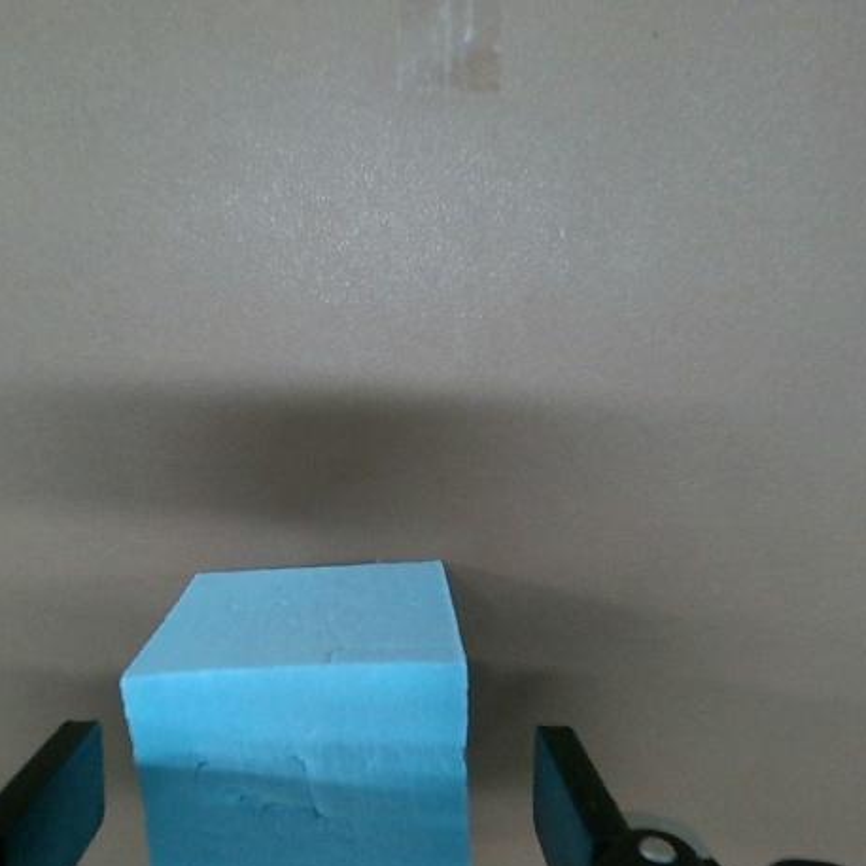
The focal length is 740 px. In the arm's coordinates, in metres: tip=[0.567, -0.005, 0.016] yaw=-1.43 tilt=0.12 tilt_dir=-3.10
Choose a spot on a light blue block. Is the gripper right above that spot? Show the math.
Light blue block: at (295, 698)
Going straight down, the gripper lands at: (321, 739)
Error right in the image: about -0.001 m
Error up in the image: about 0.027 m
Image right, in the arm's axes = (cos(yaw), sin(yaw)) = (cos(-1.43), sin(-1.43)) = (0.140, -0.990)
Image up, in the arm's axes = (-sin(yaw), cos(yaw)) = (0.990, 0.140)
Move = error right * image right + error up * image up = -0.001 * (0.140, -0.990) + 0.027 * (0.990, 0.140) = (0.027, 0.005) m
New position = tip + move = (0.567, -0.005) + (0.027, 0.005) = (0.594, 0.000) m
Length of the move = sqrt(0.027^2 + 0.005^2) = 0.027 m
Lined up (within 0.02 m)? 0.027 >= 0.02, so no
